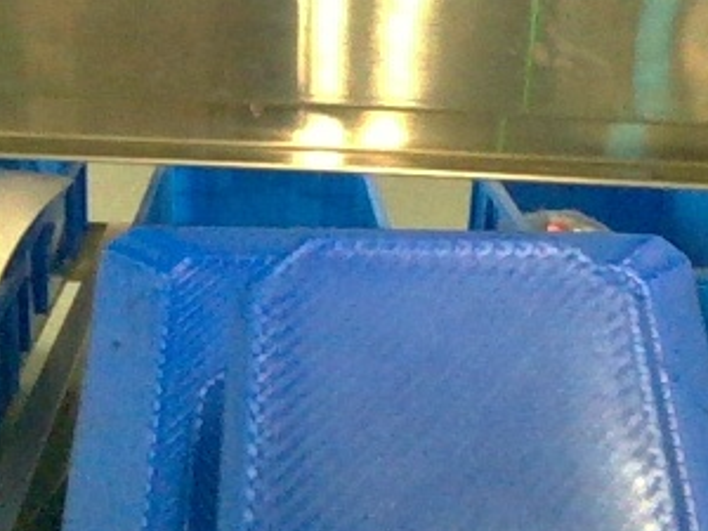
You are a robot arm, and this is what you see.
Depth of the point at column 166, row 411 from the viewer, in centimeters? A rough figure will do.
7 centimeters.
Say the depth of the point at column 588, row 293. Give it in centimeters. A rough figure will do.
7 centimeters.
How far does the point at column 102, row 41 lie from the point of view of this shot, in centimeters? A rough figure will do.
40 centimeters.
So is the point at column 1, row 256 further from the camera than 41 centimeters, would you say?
Yes.
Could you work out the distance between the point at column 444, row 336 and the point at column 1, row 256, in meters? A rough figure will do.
0.99 meters.
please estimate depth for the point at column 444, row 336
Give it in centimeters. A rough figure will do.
7 centimeters.
